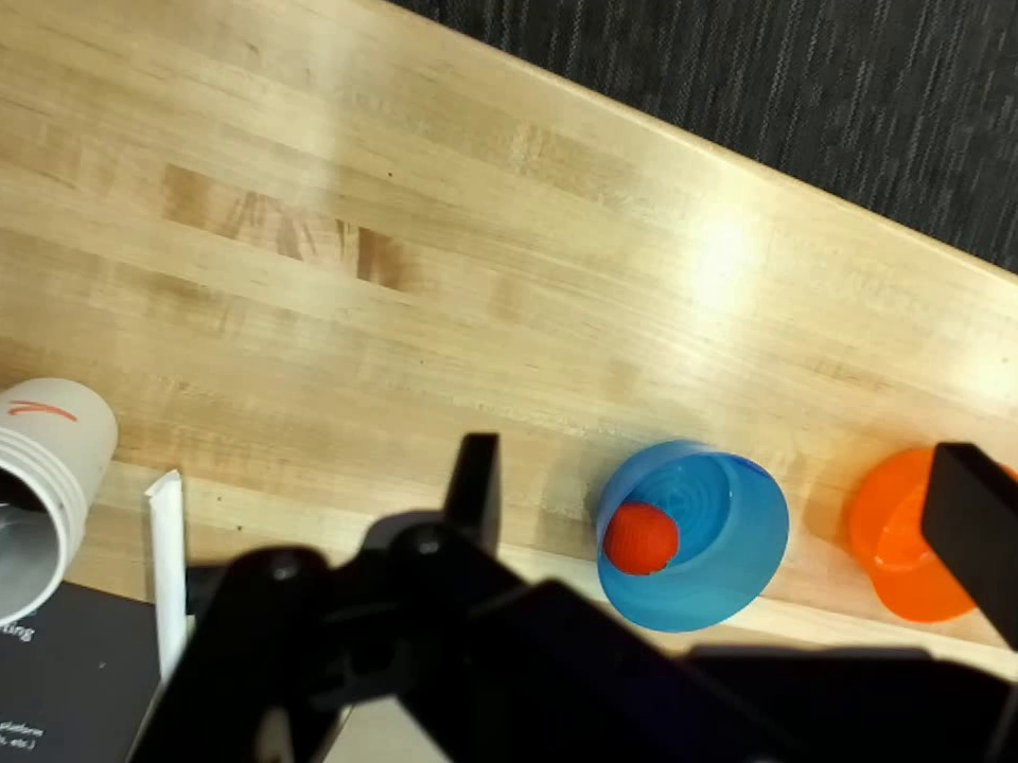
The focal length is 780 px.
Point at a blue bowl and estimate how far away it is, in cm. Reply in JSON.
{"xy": [737, 567], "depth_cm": 49.4}
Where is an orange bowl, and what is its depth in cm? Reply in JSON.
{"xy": [918, 593], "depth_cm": 53.8}
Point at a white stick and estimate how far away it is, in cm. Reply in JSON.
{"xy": [168, 561], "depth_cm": 41.9}
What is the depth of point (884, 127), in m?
1.576
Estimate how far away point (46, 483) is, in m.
0.298
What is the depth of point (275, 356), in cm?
40.7
